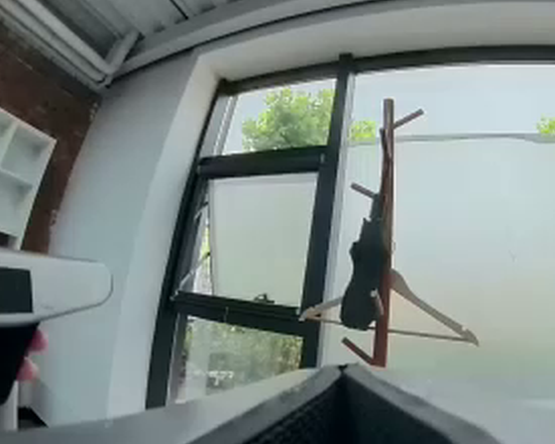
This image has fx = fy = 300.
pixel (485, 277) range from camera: 1.04m.
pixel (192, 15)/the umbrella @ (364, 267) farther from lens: Pixel (192, 15).
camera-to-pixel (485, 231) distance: 1.08m.
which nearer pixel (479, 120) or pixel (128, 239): Pixel (479, 120).
